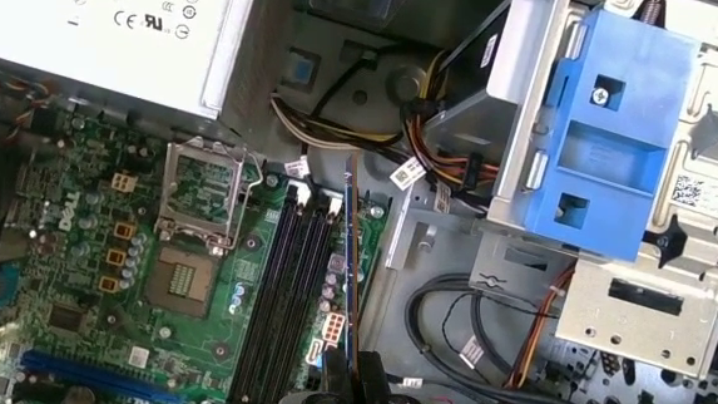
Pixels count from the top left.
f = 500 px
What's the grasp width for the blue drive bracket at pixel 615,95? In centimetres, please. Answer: 4.3
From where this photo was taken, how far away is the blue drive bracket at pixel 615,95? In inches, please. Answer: 6.9
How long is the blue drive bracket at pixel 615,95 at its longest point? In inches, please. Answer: 3.2
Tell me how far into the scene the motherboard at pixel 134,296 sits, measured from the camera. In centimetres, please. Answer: 32.7
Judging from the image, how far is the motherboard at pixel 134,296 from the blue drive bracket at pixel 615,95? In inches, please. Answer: 11.4
